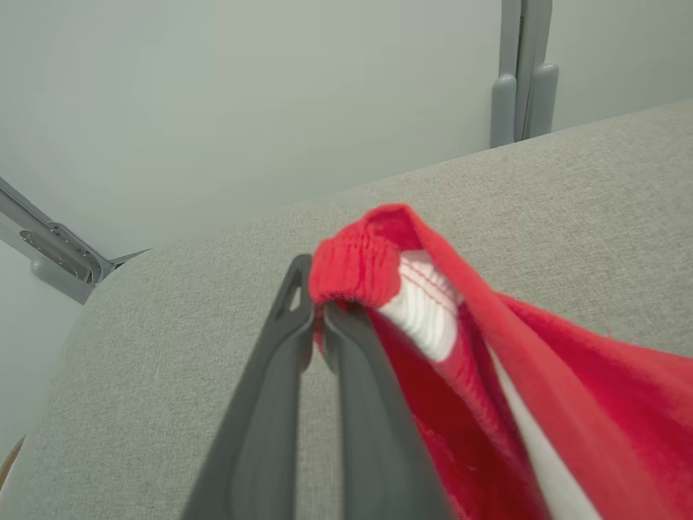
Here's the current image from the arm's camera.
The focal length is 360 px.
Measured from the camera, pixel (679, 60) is 0.622 m away.
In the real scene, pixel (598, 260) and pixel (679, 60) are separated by 0.661 m, point to point.
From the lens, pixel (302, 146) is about 0.671 m away.
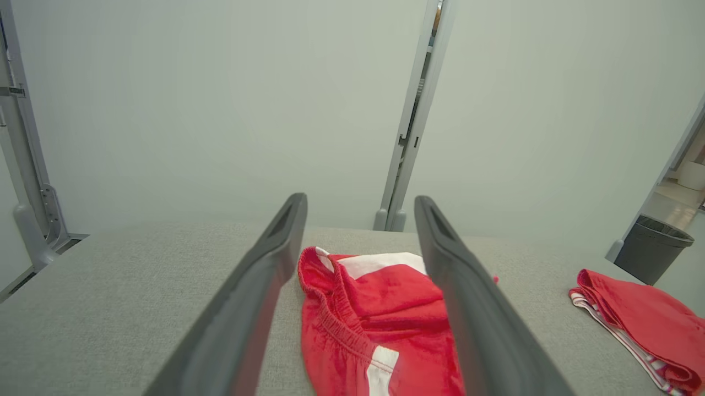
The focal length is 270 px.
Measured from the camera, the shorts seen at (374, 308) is 0.307 m away.
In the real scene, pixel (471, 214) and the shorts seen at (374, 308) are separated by 0.778 m, point to point.
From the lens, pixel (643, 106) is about 0.861 m away.
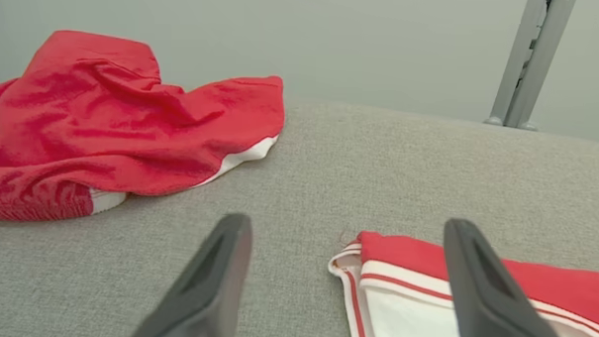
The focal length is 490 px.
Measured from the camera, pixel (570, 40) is 0.830 m away.
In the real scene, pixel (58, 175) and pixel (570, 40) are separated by 0.848 m, point to point.
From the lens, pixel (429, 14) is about 0.837 m away.
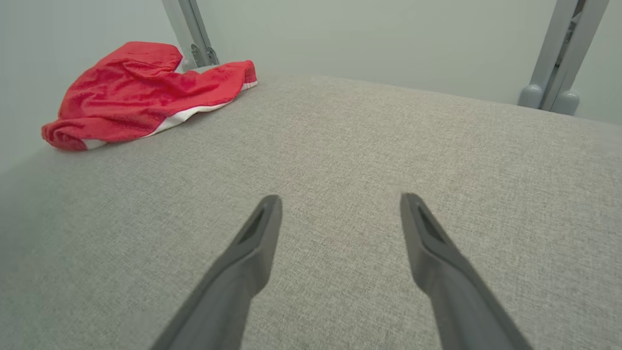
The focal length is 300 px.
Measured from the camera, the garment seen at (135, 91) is 0.413 m away.
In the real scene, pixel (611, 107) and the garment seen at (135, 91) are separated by 0.835 m, point to point.
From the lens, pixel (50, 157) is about 0.384 m away.
